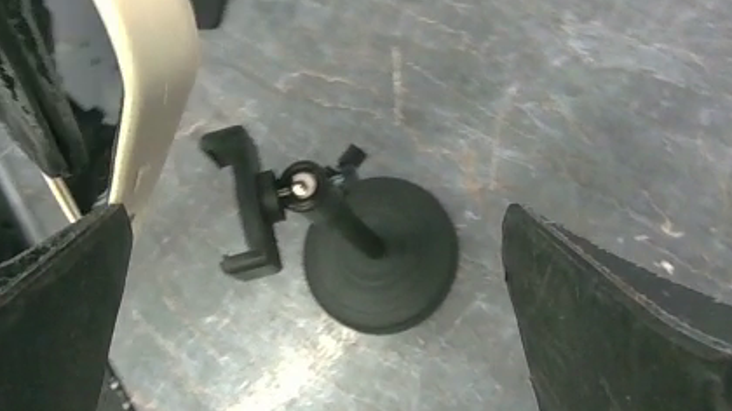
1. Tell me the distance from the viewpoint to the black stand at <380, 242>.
18.7in
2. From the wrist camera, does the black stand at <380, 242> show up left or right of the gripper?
right
